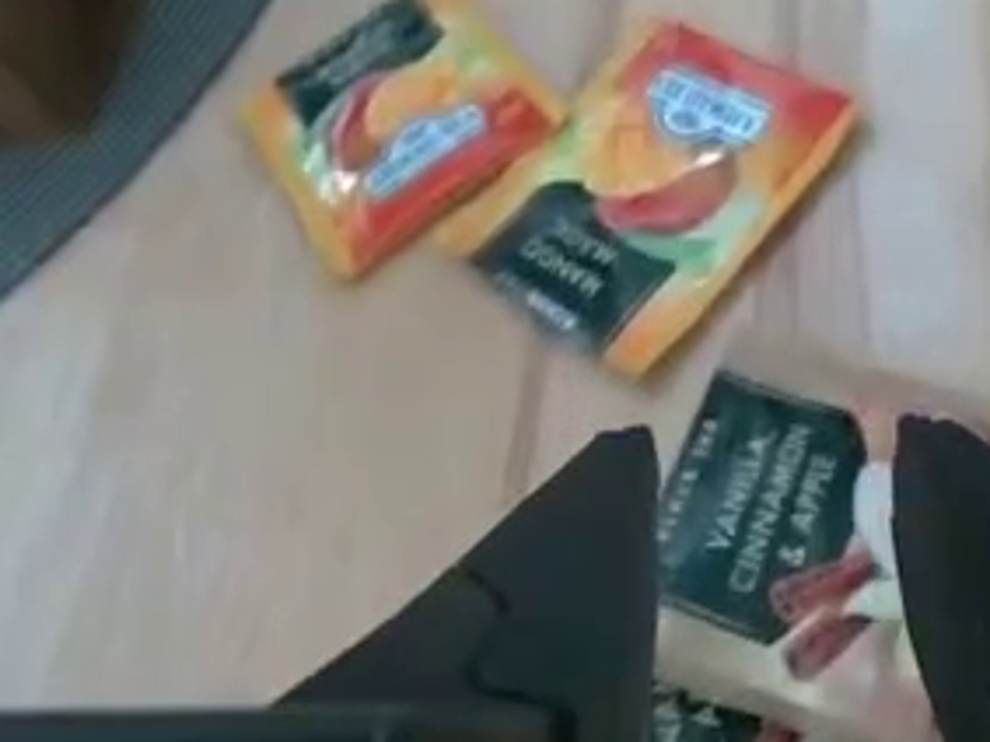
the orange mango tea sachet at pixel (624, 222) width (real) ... 0.074 metres.
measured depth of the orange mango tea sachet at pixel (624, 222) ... 0.236 metres.
